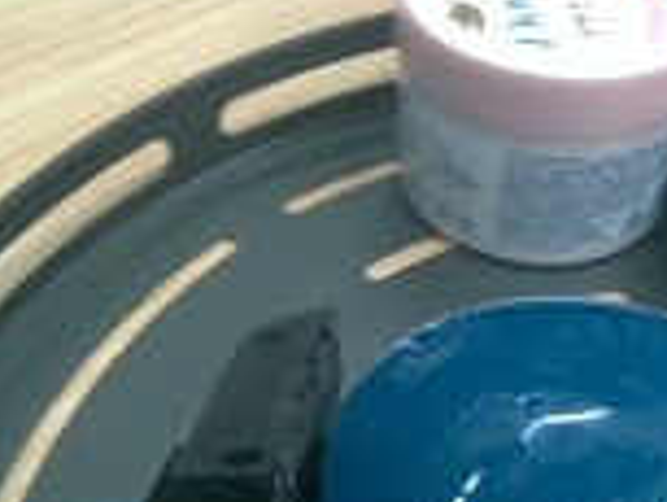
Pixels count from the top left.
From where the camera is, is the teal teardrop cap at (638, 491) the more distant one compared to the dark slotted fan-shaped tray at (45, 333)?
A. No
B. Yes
A. No
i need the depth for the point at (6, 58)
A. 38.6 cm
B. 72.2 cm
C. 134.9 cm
A. 38.6 cm
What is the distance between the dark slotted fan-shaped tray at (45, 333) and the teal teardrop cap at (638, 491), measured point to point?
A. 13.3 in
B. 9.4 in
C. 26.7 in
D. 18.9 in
B. 9.4 in
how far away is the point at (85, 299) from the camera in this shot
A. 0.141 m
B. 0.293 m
B. 0.293 m
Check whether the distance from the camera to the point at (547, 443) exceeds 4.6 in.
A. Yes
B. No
B. No
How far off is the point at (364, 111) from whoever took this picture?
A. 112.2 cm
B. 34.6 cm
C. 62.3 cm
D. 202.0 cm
B. 34.6 cm
